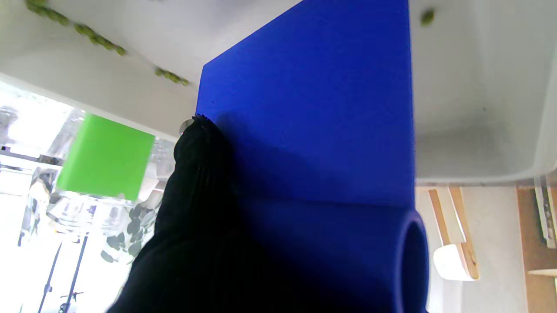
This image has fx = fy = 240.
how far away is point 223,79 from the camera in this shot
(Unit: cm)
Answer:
11.9 cm
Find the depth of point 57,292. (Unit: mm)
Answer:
1071 mm
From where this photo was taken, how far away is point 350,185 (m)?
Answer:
0.063 m
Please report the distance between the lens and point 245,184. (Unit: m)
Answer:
0.092 m
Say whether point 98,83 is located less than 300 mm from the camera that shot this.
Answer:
yep
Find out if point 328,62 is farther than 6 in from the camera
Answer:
nope
